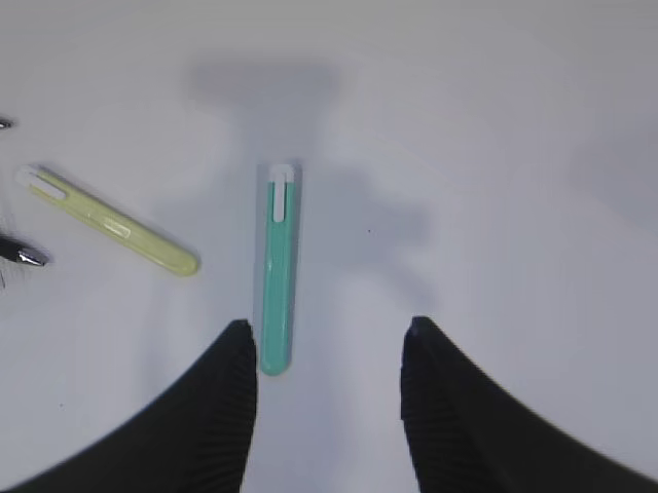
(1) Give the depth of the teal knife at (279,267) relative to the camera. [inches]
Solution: Depth: 12 inches.
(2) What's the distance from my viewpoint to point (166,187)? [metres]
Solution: I'd estimate 0.32 metres.
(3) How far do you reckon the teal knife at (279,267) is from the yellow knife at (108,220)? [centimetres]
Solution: Approximately 11 centimetres.
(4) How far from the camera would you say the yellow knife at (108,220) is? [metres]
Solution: It's 0.31 metres away.
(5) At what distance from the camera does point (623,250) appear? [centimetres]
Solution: Maybe 29 centimetres.
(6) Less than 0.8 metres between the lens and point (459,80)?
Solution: yep
